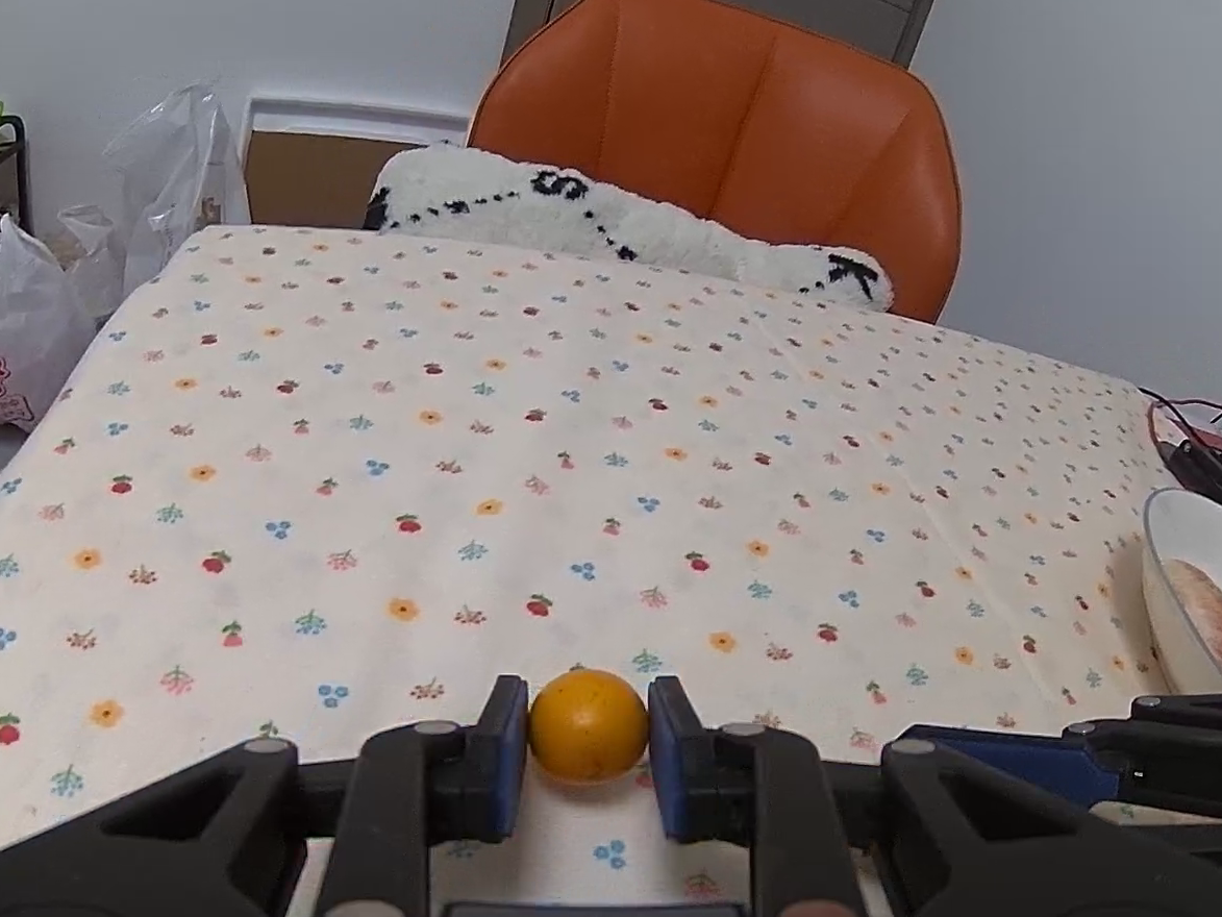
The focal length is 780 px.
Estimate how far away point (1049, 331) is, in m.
1.154
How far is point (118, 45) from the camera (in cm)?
110.6
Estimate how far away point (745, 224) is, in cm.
72.9
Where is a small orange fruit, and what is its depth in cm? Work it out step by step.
Location: (588, 724)
Edges: (588, 669), (588, 782)
Apparent size = 782 - 669 = 113 px
Physical size ~ 2.3 cm
Distance = focal length * physical size / apparent size = 780 * 2.3 / 113 = 15.9 cm
